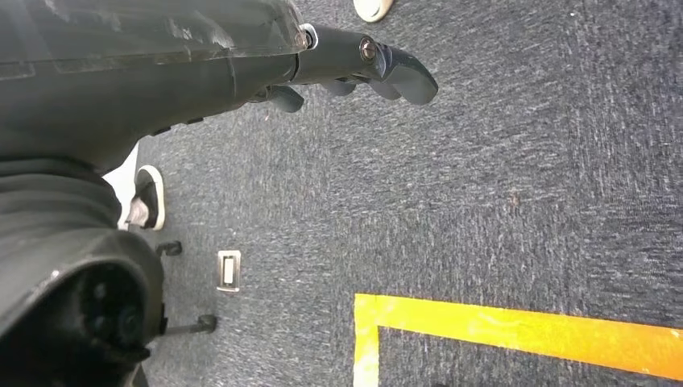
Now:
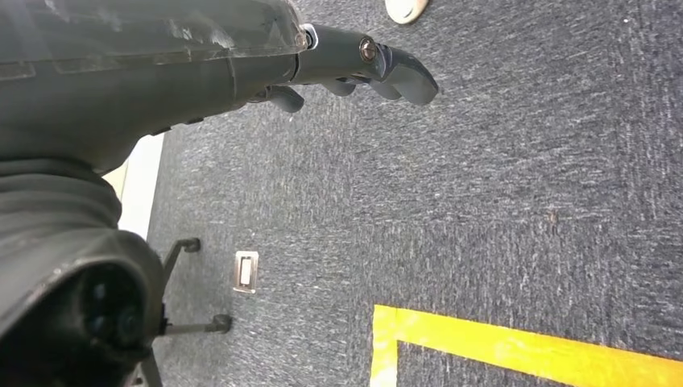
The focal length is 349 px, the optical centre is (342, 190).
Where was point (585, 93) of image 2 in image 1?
[539, 83]
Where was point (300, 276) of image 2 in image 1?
[282, 271]
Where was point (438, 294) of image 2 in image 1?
[414, 279]
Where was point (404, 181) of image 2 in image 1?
[378, 173]
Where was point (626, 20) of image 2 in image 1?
[572, 14]
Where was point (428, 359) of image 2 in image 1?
[408, 341]
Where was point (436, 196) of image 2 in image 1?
[409, 185]
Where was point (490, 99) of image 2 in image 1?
[455, 91]
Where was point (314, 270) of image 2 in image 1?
[296, 264]
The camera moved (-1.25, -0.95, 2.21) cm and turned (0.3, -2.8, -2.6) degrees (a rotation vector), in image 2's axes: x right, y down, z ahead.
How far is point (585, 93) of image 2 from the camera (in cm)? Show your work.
Same point in image 1: (539, 83)
Lens distortion: small
Corrected for the turn = (539, 83) rotated by (-0.3, 2.8, 2.6) degrees = (567, 92)
Disparity in x = 567 - 585 = -18 px
Pixels from centre = 567 - 342 = 225 px
Depth = (focal length * move right - pixels from centre * move ahead) / disparity = (349 * (-1.25) - 225 * 2.21) / (-18) = (-436.25 - 497.25) / (-18) = -933.5 / (-18) = 51.9 cm
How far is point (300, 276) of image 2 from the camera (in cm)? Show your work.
Same point in image 1: (282, 271)
Lens distortion: small
Corrected for the turn = (282, 271) rotated by (-0.3, 2.8, 2.6) degrees = (296, 270)
Disparity in y = 270 - 276 = -6 px, too small to triangulate
Estimated depth ~ 85.4 cm
